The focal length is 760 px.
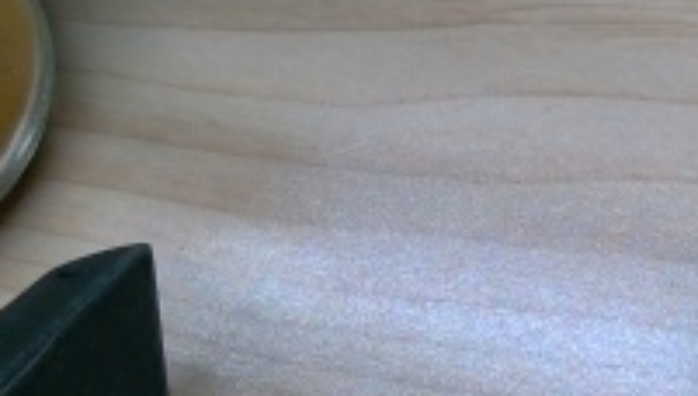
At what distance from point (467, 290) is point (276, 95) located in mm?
36

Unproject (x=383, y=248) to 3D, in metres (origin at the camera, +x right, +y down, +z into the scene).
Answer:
(0.004, 0.006, 0.085)

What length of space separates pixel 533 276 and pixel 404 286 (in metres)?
0.014

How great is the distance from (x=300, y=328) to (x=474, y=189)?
2.6 cm

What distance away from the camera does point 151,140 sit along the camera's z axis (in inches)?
3.73

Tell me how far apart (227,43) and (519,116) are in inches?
1.56

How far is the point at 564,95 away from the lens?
9.5cm

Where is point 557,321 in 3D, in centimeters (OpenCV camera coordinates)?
(2.3, 1.3, 7.9)

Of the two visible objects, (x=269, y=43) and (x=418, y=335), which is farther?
(x=269, y=43)

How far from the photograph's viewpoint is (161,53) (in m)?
0.102

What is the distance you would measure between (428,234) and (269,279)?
0.019 m

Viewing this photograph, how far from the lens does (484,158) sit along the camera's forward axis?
0.091 meters

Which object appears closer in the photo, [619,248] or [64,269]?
[64,269]

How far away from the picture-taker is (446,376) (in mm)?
77

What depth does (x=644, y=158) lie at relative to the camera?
90mm

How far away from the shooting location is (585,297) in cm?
8.1

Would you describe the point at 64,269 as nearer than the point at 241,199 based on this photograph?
Yes

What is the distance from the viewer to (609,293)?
3.18 inches

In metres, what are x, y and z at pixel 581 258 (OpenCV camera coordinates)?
(0.026, 0.007, 0.083)

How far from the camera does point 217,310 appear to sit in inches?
3.25

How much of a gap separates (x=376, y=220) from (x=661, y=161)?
36mm
